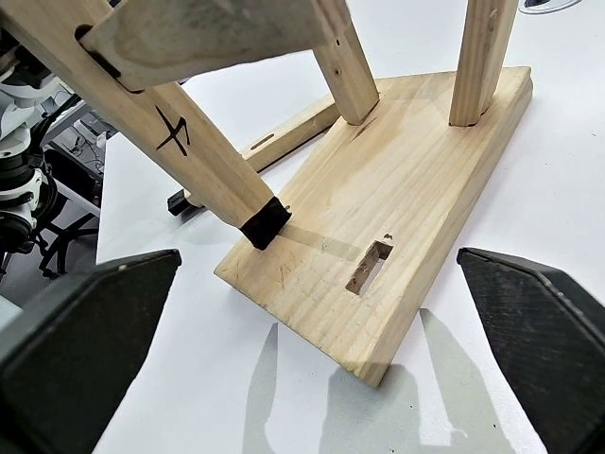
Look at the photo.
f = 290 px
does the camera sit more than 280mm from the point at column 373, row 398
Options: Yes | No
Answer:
No
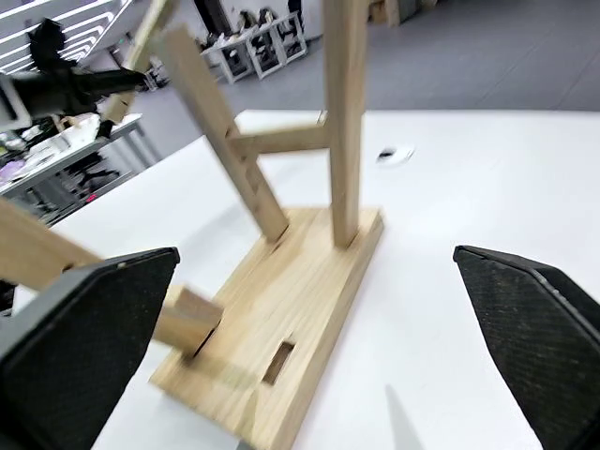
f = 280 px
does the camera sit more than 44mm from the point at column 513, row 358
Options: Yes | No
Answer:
Yes
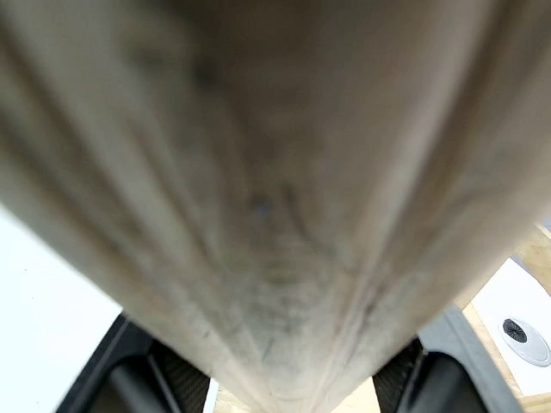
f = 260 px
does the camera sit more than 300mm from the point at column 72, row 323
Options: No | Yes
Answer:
No
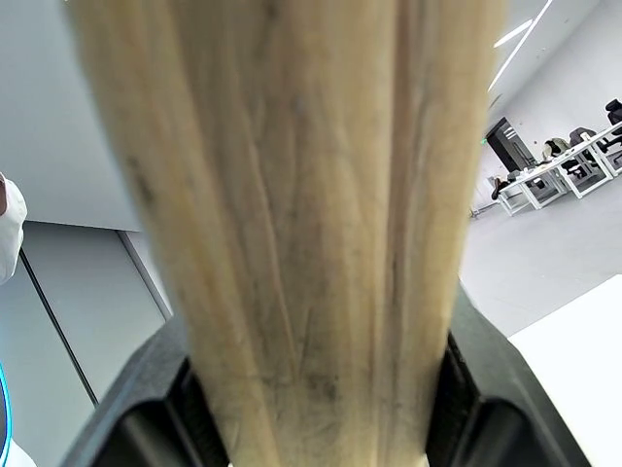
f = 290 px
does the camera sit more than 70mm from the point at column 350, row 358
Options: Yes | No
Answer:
No
